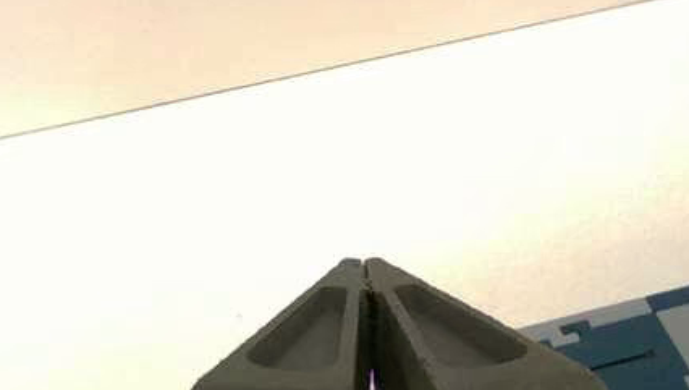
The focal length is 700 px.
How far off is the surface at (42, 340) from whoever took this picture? 0.496 m
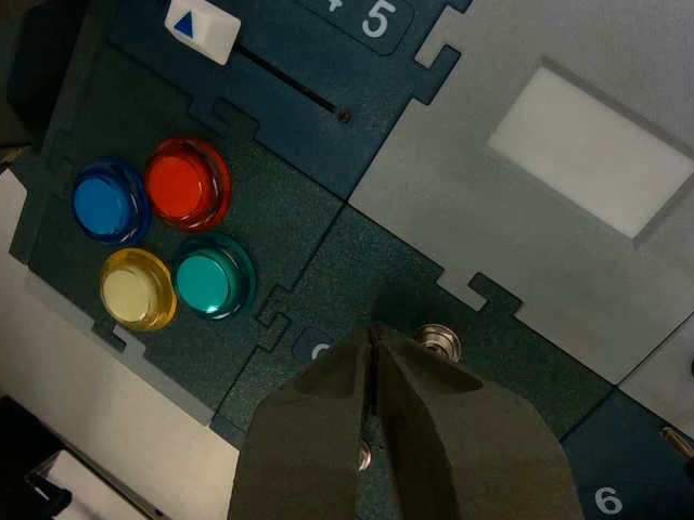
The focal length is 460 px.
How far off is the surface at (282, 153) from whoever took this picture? 0.148 m
